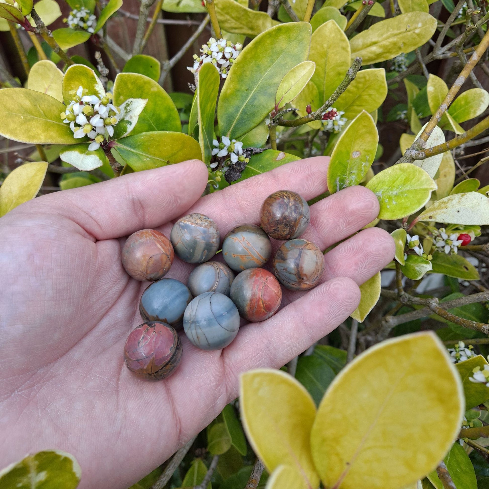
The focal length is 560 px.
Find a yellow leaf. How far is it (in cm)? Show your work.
Location: (368, 298)
Opposite edges: (357, 321), (379, 272)
Apparent size = √((379 − 357)² + (321 − 272)²) = 54 px
True size ≈ 2.1 cm
Distance from the camera = focal length × true size ÷ apparent size = 560 × 2.1 ÷ 54 = 21.8 cm
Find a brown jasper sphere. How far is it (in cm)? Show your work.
Location: (152, 350)
Opposite edges: (136, 375), (169, 326)
Apparent size = √((169 − 136)² + (375 − 326)²) = 59 px
True size ≈ 2.1 cm
Distance from the camera = focal length × true size ÷ apparent size = 560 × 2.1 ÷ 59 = 19.9 cm
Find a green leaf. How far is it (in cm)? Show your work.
Location: (263, 80)
Opposite edges: (220, 134), (298, 22)
Apparent size = √((298 − 220)² + (134 − 22)²) = 136 px
True size ≈ 5.4 cm
Distance from the camera = focal length × true size ÷ apparent size = 560 × 5.4 ÷ 136 = 22.2 cm
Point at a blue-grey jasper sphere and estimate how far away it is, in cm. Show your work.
Location: (211, 321)
Opposite edges: (205, 349), (217, 292)
Apparent size = √((217 − 205)² + (349 − 292)²) = 58 px
True size ≈ 2.2 cm
Distance from the camera = focal length × true size ÷ apparent size = 560 × 2.2 ÷ 58 = 21.2 cm
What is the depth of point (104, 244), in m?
0.23
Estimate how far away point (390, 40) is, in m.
0.23
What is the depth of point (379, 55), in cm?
23.8
